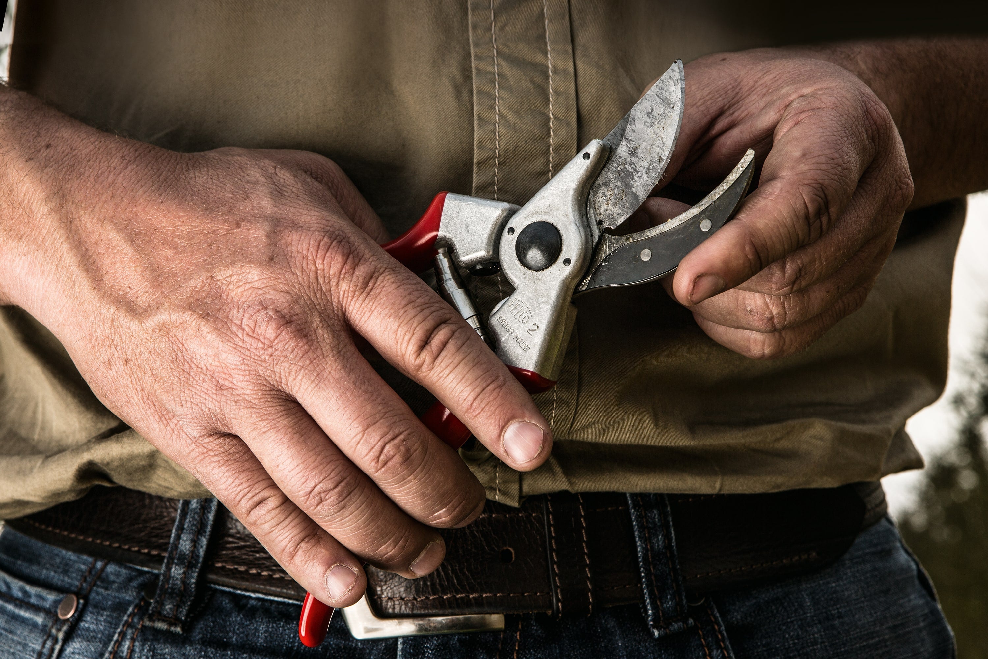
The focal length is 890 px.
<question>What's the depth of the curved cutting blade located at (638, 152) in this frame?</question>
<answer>approximately 10 inches</answer>
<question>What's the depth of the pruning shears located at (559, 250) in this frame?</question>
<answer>approximately 11 inches</answer>
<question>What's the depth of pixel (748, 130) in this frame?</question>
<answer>approximately 12 inches</answer>
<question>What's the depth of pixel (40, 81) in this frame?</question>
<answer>approximately 13 inches</answer>
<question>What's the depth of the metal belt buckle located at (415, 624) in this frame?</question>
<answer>approximately 12 inches</answer>
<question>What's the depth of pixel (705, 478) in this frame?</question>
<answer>approximately 13 inches</answer>
